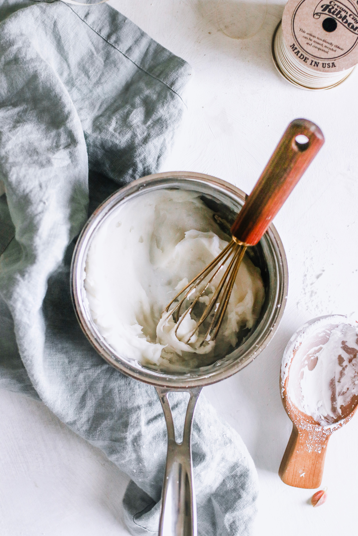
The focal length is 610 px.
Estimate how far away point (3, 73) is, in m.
0.521
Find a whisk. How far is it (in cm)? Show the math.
Position in the image: (251, 223)
Endpoints: (182, 339), (312, 123)
Span in pixels = √((312 − 182)² + (339 − 123)²) = 252 px
Actual span ≈ 17.3 cm
Distance from the camera = focal length × actual span ÷ span in pixels = 610 × 17.3 ÷ 252 = 41.9 cm
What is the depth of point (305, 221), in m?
0.601
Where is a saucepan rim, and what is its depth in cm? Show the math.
Position in the image: (223, 363)
Endpoints: (120, 189), (234, 372)
Span in pixels = √((234 − 120)² + (372 − 189)²) = 216 px
Actual span ≈ 17.3 cm
Distance from the camera = focal length × actual span ÷ span in pixels = 610 × 17.3 ÷ 216 = 48.9 cm
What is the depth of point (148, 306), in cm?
54.6
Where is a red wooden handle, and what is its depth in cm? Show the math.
Position in the image: (278, 180)
Endpoints: (240, 241), (312, 123)
Span in pixels = √((312 − 240)² + (241 − 123)²) = 138 px
Actual span ≈ 9.2 cm
Distance from the camera = focal length × actual span ÷ span in pixels = 610 × 9.2 ÷ 138 = 40.7 cm
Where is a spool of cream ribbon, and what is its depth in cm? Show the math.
Position in the image: (300, 69)
Endpoints: (272, 50), (333, 87)
Span in pixels = √((333 − 272)² + (87 − 50)²) = 71 px
Actual span ≈ 6.6 cm
Distance from the camera = focal length × actual span ÷ span in pixels = 610 × 6.6 ÷ 71 = 56.7 cm
